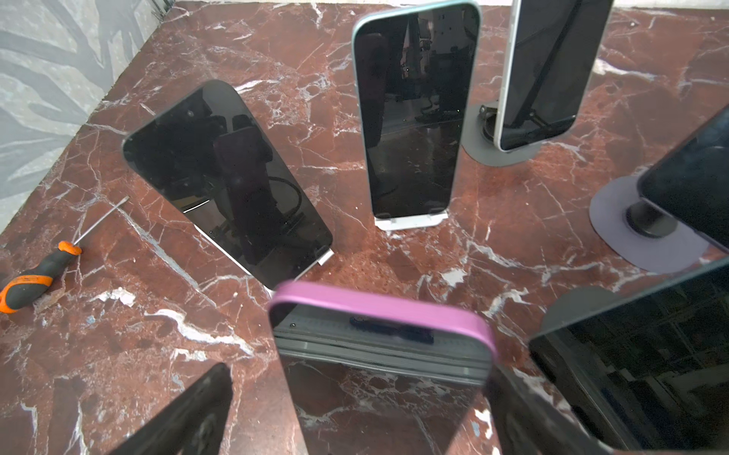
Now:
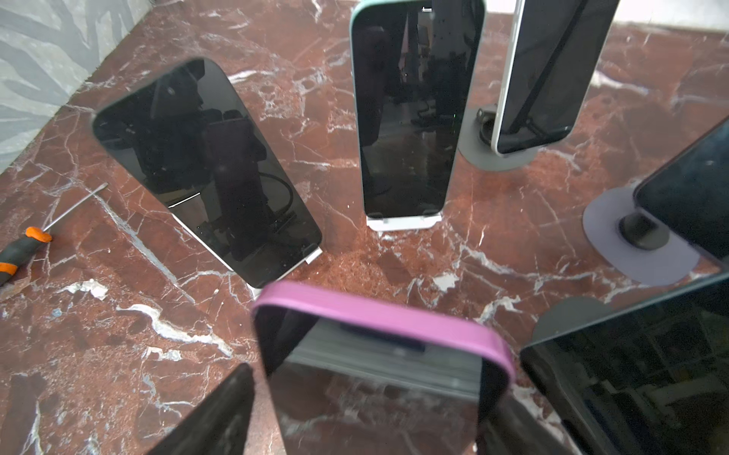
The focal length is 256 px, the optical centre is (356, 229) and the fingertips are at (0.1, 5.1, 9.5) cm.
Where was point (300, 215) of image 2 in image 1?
[309, 217]
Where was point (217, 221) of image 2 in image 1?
[227, 223]
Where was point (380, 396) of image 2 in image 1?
[392, 387]
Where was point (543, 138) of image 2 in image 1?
[548, 130]
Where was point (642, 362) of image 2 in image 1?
[665, 350]
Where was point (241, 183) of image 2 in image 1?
[253, 190]
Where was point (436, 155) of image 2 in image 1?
[440, 151]
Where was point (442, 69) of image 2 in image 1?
[444, 63]
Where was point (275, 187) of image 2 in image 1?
[284, 190]
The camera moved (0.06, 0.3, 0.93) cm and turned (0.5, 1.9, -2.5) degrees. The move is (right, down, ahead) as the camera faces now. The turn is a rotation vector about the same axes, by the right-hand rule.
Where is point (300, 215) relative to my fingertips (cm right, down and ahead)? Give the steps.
Match in image 1: (309, 217)
Lens distortion: small
Corrected for the turn = (309, 217) rotated by (-0.5, -1.9, 2.5) degrees = (301, 217)
Shift in y = 217 − 215 = 2 px, too small to triangulate
Depth by eye ≈ 20.5 cm
Right of the camera = (x − centre x) × depth ÷ focal length = (300 − 356) × 20.5 ÷ 256 = -4.5 cm
Down from the camera = (y − centre y) × depth ÷ focal length = (215 − 229) × 20.5 ÷ 256 = -1.1 cm
From the fingertips = (right, down, depth) − fingertips = (-4.5, -1.1, 20.5) − (0.1, 5.1, 9.5) = (-4.6, -6.2, 11.0) cm
Between the fingers? no
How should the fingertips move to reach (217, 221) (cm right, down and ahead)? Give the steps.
Match in image 1: (227, 223)
Lens distortion: small
Corrected for the turn = (227, 223) rotated by (-0.5, -1.9, 2.5) degrees = (217, 219)
Shift in y = 219 − 221 = -2 px, too small to triangulate
Depth by eye ≈ 17.5 cm
Right of the camera = (x − centre x) × depth ÷ focal length = (217 − 356) × 17.5 ÷ 256 = -9.5 cm
Down from the camera = (y − centre y) × depth ÷ focal length = (221 − 229) × 17.5 ÷ 256 = -0.5 cm
From the fingertips = (right, down, depth) − fingertips = (-9.5, -0.5, 17.5) − (0.1, 5.1, 9.5) = (-9.6, -5.6, 8.0) cm
Between the fingers? no
